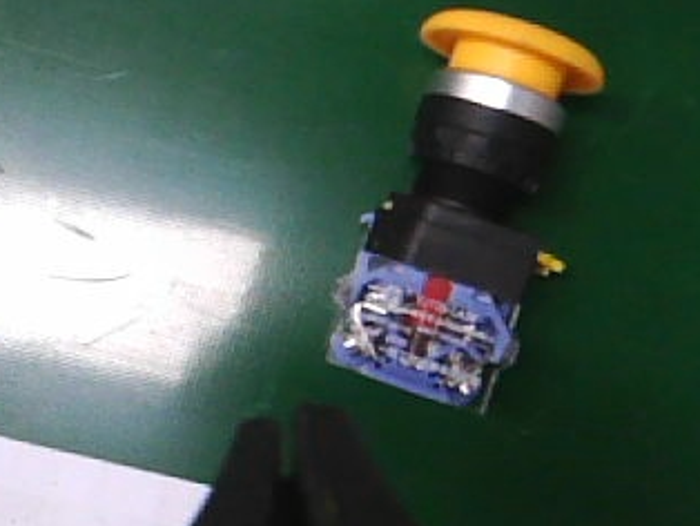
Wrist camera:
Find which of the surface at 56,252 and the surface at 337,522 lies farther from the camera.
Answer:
Checking the surface at 56,252 against the surface at 337,522, the farther from the camera turns out to be the surface at 56,252.
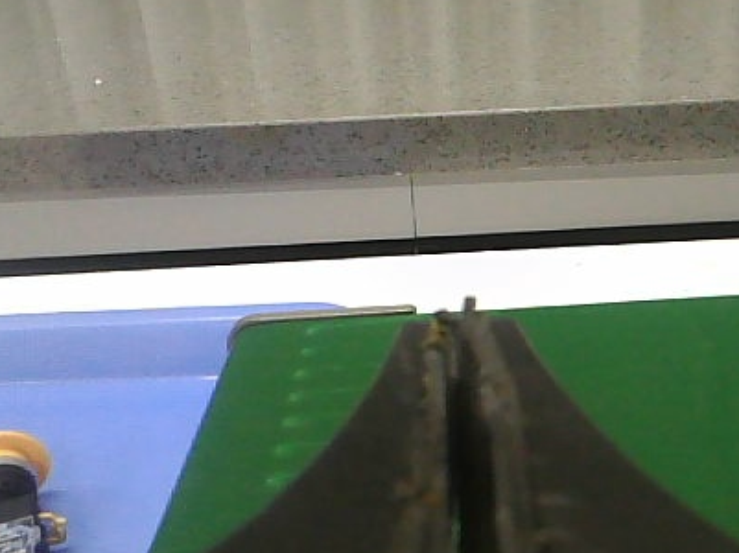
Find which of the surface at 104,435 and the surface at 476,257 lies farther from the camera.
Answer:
Checking the surface at 104,435 against the surface at 476,257, the farther from the camera turns out to be the surface at 476,257.
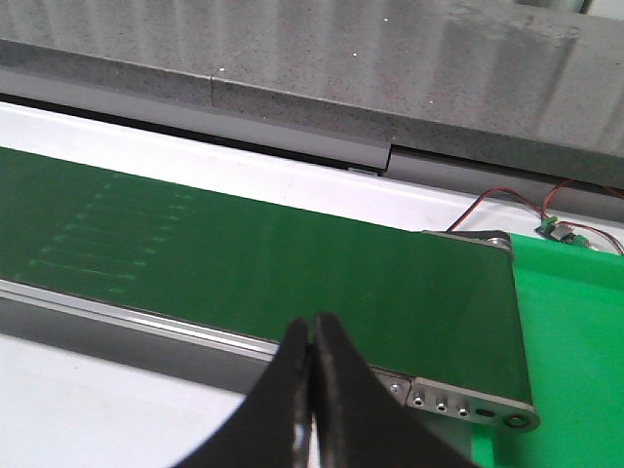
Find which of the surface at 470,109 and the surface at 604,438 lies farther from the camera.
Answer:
Checking the surface at 470,109 against the surface at 604,438, the farther from the camera turns out to be the surface at 470,109.
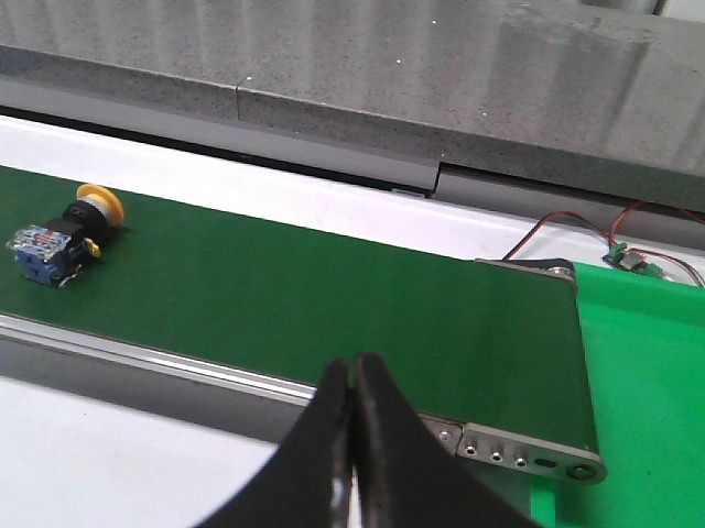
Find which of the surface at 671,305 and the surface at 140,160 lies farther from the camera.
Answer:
Checking the surface at 671,305 against the surface at 140,160, the farther from the camera turns out to be the surface at 140,160.
